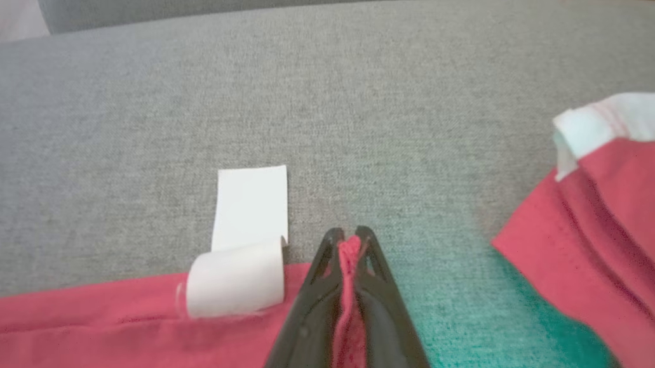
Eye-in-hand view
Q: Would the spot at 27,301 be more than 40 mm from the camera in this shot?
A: yes
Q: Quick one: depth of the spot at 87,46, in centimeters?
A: 18.9 cm
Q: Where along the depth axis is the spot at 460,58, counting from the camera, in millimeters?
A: 158 mm
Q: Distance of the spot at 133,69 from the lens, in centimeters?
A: 16.9 cm
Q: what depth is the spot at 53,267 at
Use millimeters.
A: 107 mm
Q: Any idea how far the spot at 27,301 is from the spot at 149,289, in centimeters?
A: 3.7 cm
